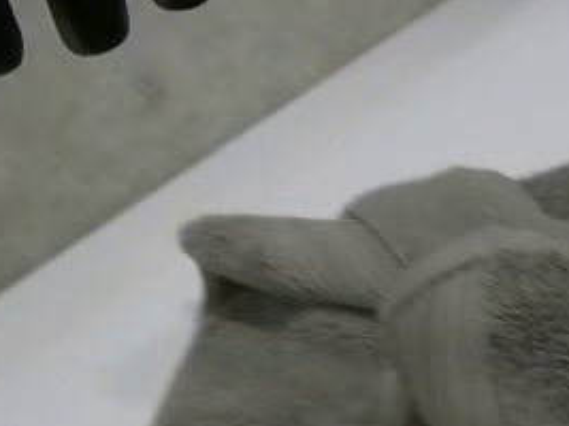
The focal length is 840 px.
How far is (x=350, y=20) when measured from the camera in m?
0.821

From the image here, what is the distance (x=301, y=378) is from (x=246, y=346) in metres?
0.047

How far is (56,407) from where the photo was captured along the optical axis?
0.415 meters

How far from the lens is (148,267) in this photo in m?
0.539

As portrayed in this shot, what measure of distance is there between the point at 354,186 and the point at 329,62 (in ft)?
1.078

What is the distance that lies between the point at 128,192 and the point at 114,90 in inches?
3.22

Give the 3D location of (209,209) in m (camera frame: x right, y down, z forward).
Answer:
(-0.051, -0.002, 0.587)

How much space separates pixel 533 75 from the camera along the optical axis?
1.746 ft

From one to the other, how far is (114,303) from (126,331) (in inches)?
1.96

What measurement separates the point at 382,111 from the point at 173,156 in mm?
190

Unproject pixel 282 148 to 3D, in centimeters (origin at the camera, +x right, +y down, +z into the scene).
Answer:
(-0.1, -4.9, 64.7)

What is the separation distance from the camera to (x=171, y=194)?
2.182 ft

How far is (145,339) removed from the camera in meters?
0.438

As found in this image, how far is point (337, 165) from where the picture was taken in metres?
0.548

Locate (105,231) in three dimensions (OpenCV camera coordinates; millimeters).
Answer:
(-137, 15, 652)

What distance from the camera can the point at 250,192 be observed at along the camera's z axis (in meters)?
0.581

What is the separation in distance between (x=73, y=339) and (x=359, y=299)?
22.1cm

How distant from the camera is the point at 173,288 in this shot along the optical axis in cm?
48.6
